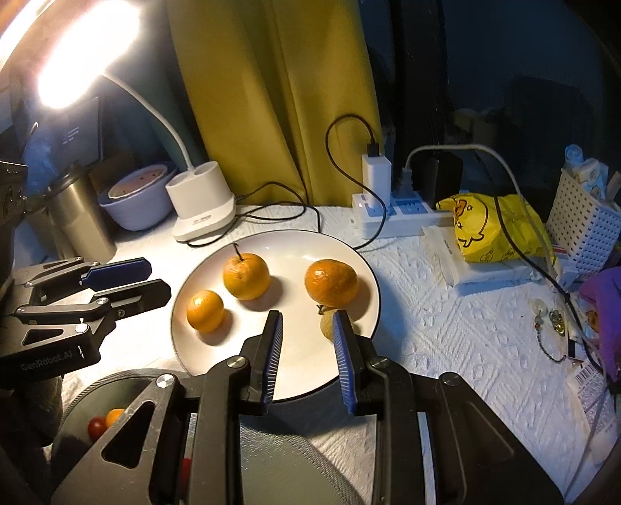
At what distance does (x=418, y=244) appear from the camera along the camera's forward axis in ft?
0.830

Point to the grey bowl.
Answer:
(97, 392)

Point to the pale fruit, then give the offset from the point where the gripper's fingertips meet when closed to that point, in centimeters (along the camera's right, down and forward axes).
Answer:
[326, 324], offset (1.3, 1.5, 4.1)

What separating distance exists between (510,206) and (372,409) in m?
0.267

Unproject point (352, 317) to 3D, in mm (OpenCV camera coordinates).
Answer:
(36, 51, 186)

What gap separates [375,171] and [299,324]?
0.584 feet

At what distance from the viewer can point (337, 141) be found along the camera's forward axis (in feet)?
0.879

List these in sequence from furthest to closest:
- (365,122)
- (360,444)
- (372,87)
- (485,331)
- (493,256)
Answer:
(365,122)
(372,87)
(493,256)
(485,331)
(360,444)

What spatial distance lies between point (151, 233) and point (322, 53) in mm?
361

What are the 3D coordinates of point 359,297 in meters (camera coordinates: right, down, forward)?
(0.043, 0.035, 0.190)

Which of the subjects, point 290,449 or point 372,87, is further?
point 372,87

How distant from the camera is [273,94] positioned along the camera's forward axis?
0.783ft

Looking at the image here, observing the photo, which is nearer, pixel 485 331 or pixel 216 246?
pixel 485 331

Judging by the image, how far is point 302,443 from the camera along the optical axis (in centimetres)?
11.9

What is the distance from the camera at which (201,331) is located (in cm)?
18.6

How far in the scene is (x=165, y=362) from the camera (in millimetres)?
171

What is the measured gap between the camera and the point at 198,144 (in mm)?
321

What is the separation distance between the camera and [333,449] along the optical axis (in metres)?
0.115

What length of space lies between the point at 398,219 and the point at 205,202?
0.264m
